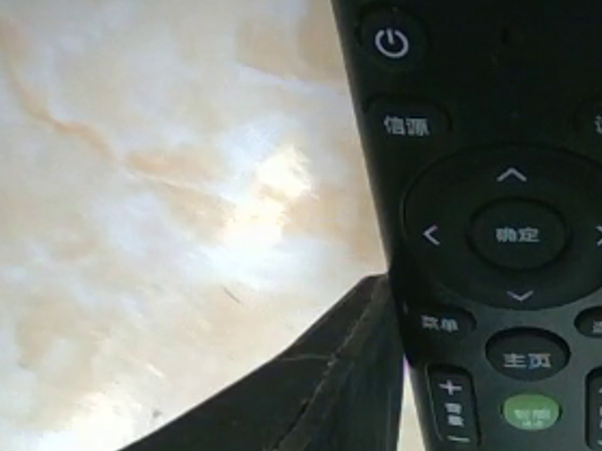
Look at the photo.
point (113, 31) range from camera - 0.192 metres.
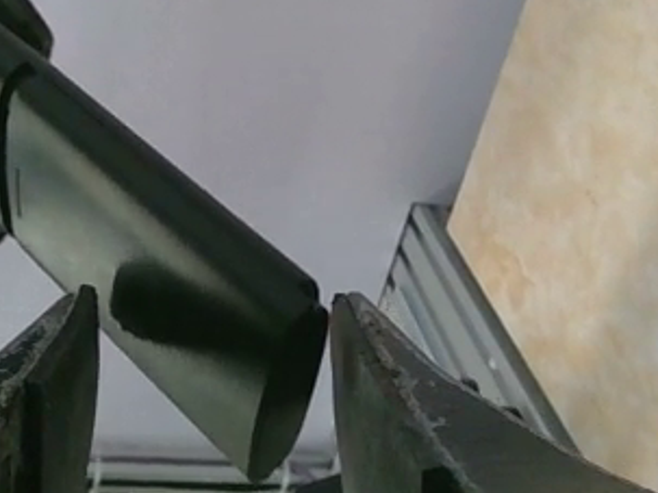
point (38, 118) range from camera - 0.143 metres.
